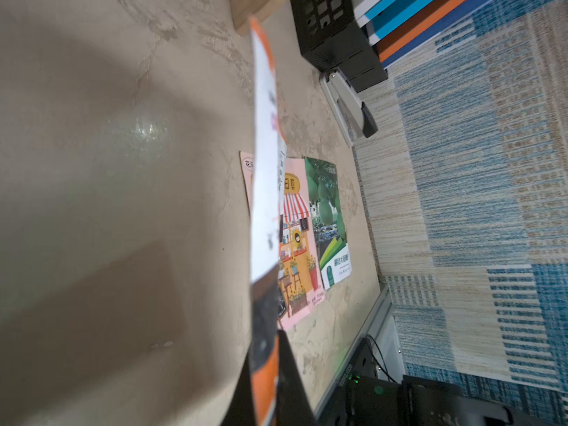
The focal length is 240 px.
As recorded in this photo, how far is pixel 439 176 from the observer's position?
0.503 meters

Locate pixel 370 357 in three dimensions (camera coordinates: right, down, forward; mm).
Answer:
(137, 217, 396)

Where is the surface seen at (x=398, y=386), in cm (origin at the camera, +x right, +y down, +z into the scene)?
(14.1, 20.1, 30.9)

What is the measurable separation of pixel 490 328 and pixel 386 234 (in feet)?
0.793

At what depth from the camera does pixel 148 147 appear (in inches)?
6.00

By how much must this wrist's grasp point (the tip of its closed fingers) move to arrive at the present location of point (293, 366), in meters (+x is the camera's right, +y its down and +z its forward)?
(0.008, -0.003, -0.020)

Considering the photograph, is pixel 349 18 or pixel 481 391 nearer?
pixel 349 18

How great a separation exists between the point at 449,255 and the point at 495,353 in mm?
186

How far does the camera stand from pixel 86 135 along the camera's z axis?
12.5 centimetres

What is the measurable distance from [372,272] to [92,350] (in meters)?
0.474

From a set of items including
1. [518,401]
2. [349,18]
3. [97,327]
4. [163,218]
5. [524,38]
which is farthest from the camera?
[518,401]

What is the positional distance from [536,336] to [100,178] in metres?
0.674

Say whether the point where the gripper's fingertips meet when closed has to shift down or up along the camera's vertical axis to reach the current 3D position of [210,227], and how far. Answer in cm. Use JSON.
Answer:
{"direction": "up", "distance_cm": 3.8}

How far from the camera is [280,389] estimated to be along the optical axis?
0.067 m

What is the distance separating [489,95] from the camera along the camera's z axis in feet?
1.469

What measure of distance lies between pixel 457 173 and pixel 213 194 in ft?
1.636

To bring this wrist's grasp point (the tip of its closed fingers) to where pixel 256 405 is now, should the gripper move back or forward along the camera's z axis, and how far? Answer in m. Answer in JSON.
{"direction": "back", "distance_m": 0.036}

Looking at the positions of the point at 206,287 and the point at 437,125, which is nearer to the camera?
the point at 206,287

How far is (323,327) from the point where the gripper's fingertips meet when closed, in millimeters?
232

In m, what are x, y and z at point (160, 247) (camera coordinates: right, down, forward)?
(-0.079, 0.020, 0.149)

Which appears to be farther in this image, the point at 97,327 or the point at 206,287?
the point at 206,287

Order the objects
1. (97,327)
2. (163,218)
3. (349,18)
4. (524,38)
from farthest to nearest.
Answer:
(524,38)
(349,18)
(163,218)
(97,327)

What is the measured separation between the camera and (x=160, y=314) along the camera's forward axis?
14.2cm

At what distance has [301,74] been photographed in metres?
0.375

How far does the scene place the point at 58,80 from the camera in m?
0.118

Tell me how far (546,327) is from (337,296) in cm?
39.7

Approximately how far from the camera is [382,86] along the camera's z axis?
54.6 centimetres
